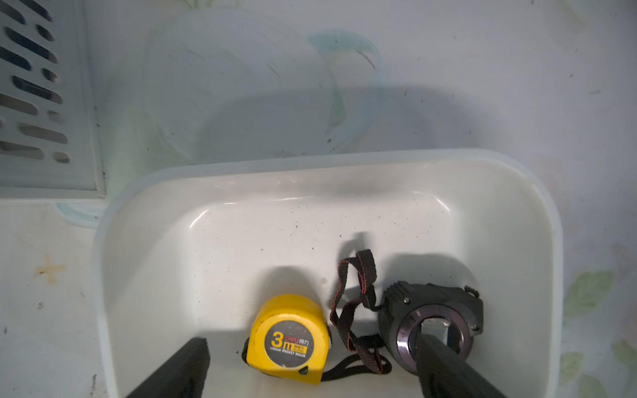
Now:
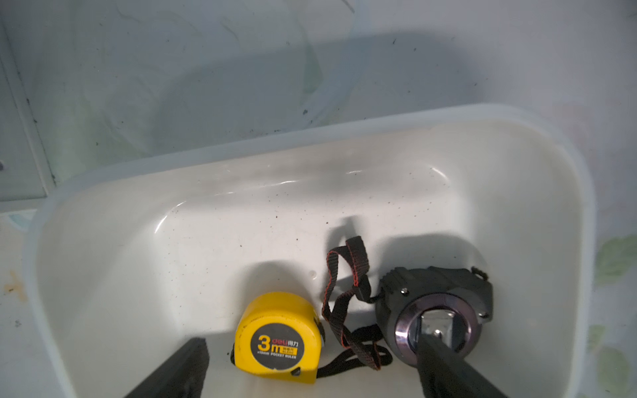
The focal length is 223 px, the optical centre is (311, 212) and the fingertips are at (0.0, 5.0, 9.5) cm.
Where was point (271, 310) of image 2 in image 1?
[287, 308]
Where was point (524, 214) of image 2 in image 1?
[508, 240]
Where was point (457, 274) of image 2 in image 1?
[452, 290]
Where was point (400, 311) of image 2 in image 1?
[402, 318]
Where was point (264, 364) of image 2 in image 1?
[275, 360]
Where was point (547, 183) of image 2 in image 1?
[525, 215]
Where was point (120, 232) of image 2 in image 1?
[162, 227]
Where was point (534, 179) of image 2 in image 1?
[516, 211]
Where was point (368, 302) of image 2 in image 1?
[372, 310]
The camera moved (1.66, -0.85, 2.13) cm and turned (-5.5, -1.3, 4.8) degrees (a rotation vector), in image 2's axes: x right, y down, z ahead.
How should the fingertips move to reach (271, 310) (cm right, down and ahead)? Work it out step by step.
In image 1: (287, 308)
Lens distortion: small
With the camera's turn undone = (287, 308) rotated by (5.5, 1.3, -4.8) degrees = (300, 285)
Parallax in x = 300 - 271 = 29 px
Pixels from centre = 300 - 311 = -11 px
Depth = (focal length * move right - pixels from centre * move ahead) / parallax = (223 * 1.66 - (-11) * 2.13) / 29 = (370.18 - (-23.43)) / 29 = 393.61 / 29 = 13.6 cm
Right of the camera ≈ -2.4 cm
Down from the camera ≈ 5.5 cm
Offset = (right, down, depth) - fingertips = (-2.4, 5.5, 13.6) - (0.0, 5.0, 9.5) = (-2.4, 0.5, 4.1) cm
Between the fingers? no
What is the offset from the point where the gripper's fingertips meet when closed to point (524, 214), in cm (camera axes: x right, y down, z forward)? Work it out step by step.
In image 1: (508, 240)
Lens distortion: small, but non-square pixels can throw off triangulation
Estimated depth ≈ 11.7 cm
Right of the camera = (x - centre x) * depth / focal length = (524 - 311) * 11.7 / 223 = 11.2 cm
Down from the camera = (y - centre y) * depth / focal length = (214 - 212) * 11.7 / 223 = 0.1 cm
Offset = (right, down, depth) - fingertips = (11.2, 0.1, 11.7) - (0.0, 5.0, 9.5) = (11.2, -4.9, 2.2) cm
Between the fingers? no
